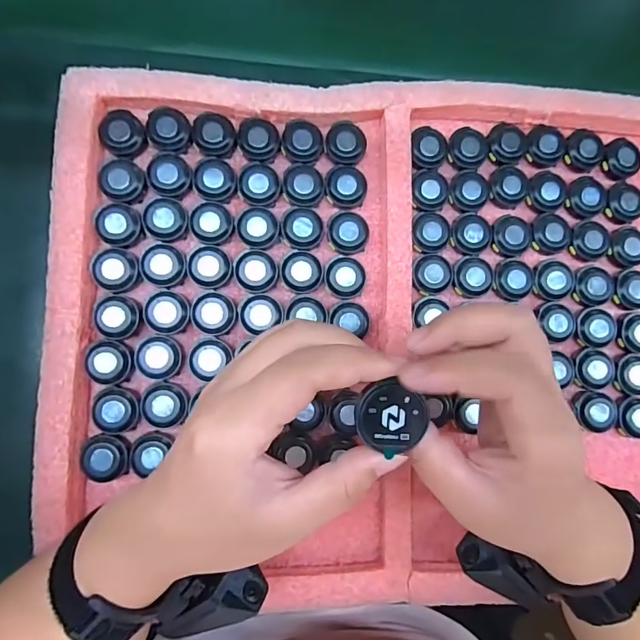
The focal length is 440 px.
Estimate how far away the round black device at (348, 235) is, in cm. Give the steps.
Opposite edges: (348, 212), (348, 253)
Actual size ≈ 2.9 cm
Size in pixels = 253 - 212 = 41 px
Distance = focal length * actual size / size in pixels = 440 * 2.9 / 41 = 31.1 cm
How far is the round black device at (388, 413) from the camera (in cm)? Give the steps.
Opposite edges: (360, 397), (422, 438)
Actual size ≈ 2.9 cm
Size in pixels = sqrt((422 - 360)^2 + (438 - 397)^2) = 74 px
Distance = focal length * actual size / size in pixels = 440 * 2.9 / 74 = 17.2 cm
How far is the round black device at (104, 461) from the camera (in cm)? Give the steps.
Opposite edges: (80, 458), (128, 458)
Actual size ≈ 3.1 cm
Size in pixels = 128 - 80 = 48 px
Distance = focal length * actual size / size in pixels = 440 * 3.1 / 48 = 28.4 cm
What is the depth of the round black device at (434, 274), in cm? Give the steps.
Opposite edges: (432, 255), (432, 293)
Actual size ≈ 2.8 cm
Size in pixels = 293 - 255 = 38 px
Distance = focal length * actual size / size in pixels = 440 * 2.8 / 38 = 32.4 cm
